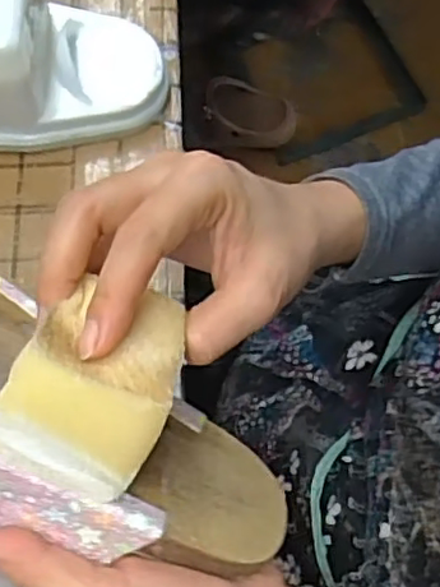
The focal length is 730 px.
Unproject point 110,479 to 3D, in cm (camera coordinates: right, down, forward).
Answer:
(-3.7, 6.3, 24.9)

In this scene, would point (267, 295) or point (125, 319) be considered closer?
point (125, 319)

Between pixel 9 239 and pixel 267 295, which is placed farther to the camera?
pixel 9 239

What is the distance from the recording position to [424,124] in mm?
1439

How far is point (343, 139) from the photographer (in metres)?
1.407

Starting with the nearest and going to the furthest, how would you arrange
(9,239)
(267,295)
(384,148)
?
(267,295) < (9,239) < (384,148)

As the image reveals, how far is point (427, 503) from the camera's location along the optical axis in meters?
0.253

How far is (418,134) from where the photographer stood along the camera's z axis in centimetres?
144.7

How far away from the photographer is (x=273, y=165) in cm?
136.1

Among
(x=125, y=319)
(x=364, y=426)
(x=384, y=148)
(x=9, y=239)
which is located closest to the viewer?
(x=125, y=319)

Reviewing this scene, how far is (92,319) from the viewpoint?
0.783 ft

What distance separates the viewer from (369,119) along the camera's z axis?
1.404m

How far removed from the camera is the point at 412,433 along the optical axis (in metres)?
0.272

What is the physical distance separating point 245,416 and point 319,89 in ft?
3.478

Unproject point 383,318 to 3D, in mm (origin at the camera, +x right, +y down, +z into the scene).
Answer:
(100, 15, 444)

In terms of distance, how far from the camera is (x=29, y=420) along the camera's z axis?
0.779ft

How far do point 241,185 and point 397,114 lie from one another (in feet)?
4.032

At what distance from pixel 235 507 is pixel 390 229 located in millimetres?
142

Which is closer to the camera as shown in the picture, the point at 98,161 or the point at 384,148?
the point at 98,161

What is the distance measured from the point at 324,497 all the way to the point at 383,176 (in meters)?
0.176

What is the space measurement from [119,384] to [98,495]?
0.048 metres

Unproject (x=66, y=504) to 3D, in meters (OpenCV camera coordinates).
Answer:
(-0.053, 0.073, 0.256)

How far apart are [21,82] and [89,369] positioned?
0.252 meters
